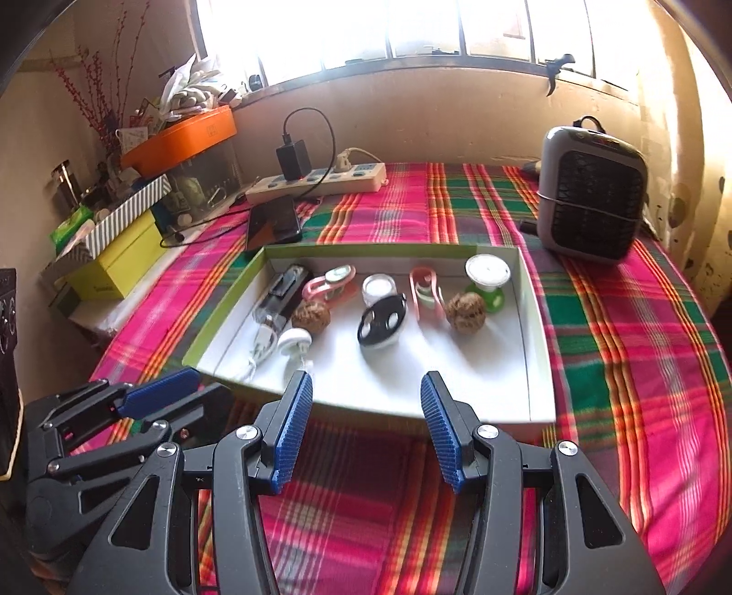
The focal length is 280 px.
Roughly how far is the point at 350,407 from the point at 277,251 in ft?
0.612

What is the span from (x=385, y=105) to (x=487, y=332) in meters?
0.480

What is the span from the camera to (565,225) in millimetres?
209

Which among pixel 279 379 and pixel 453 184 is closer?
pixel 279 379

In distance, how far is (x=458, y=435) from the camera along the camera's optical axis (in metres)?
0.074

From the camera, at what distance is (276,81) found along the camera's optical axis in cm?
44.8

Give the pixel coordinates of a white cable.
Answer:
(264, 339)

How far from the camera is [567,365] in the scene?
0.522 feet

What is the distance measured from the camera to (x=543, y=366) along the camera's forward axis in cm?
13.4

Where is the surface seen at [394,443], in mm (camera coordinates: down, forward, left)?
(80, 152, -18)

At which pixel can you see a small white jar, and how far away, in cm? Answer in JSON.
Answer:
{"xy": [379, 287], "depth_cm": 22.0}

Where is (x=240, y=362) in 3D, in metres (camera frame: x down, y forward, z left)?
(0.045, 0.212, 0.101)

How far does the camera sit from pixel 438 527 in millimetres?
111

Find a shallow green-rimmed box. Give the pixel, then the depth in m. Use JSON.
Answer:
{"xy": [539, 347], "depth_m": 0.145}

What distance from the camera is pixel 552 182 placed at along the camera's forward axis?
195mm

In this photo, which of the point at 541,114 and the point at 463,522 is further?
the point at 541,114

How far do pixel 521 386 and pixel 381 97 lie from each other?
535mm

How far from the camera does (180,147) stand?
378mm

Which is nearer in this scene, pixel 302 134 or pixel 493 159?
pixel 493 159

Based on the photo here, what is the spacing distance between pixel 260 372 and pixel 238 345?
1.61 inches

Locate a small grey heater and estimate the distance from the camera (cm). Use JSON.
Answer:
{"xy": [591, 197], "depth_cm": 17.7}
